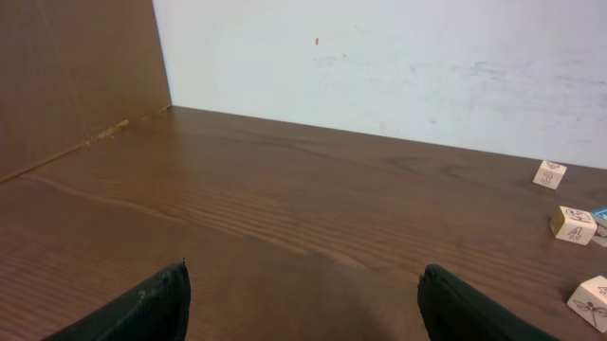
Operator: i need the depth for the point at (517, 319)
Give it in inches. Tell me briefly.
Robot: The depth of the point at (517, 319) is 2.4 inches.
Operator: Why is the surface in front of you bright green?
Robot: The surface isn't bright green; it is brown.
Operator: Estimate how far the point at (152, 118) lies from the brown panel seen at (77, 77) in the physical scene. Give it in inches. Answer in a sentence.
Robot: The estimated distance from the point at (152, 118) to the brown panel seen at (77, 77) is 6.6 inches.
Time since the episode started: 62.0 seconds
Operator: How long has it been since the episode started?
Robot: It has been 62.0 seconds since the episode started.
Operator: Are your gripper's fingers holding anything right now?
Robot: No, nothing.
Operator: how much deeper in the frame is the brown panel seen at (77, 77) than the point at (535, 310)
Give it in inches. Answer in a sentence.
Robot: The additional distance from the camera to the brown panel seen at (77, 77), beyond the point at (535, 310), is 9.2 inches.
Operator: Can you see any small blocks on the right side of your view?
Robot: Yes, there are a few small pale blocks on the right.
